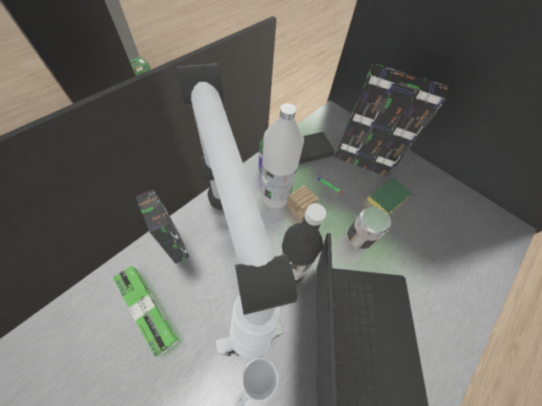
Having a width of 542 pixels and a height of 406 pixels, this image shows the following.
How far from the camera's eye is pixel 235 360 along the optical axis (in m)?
0.546

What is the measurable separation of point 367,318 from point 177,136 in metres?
0.867

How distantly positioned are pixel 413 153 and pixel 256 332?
0.820 m

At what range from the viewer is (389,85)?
0.602 metres

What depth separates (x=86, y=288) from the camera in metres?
0.599

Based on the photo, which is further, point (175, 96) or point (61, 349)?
point (175, 96)

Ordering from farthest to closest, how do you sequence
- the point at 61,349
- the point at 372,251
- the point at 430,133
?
the point at 430,133, the point at 372,251, the point at 61,349

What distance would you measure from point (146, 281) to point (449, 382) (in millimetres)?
707

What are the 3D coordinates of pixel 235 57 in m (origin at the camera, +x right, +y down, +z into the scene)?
(-0.129, -0.533, 0.949)

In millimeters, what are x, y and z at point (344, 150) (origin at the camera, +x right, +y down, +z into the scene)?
(229, -166, 810)

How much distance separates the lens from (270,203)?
723mm

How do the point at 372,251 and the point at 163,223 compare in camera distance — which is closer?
the point at 163,223

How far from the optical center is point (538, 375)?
1.319 metres

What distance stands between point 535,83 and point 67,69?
1.829 metres

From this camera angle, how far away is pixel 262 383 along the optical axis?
1.723 ft

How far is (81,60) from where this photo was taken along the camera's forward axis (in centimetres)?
133.2

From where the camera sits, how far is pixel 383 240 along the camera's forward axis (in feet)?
2.332

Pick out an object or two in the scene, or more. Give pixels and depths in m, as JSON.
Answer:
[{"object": "laptop", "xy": [365, 338], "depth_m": 0.571}, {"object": "box", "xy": [162, 226], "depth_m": 0.487}, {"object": "bottle", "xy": [304, 241], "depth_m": 0.448}]
